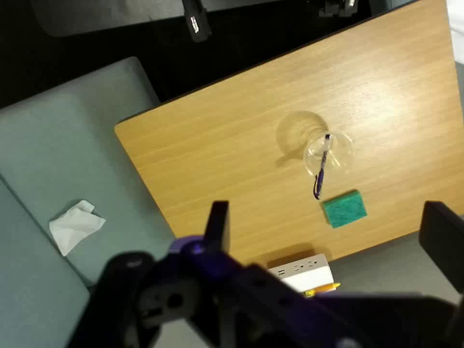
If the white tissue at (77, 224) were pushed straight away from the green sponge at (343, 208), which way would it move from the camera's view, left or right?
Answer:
left
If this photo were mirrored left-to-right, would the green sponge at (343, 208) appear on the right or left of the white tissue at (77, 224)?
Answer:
left
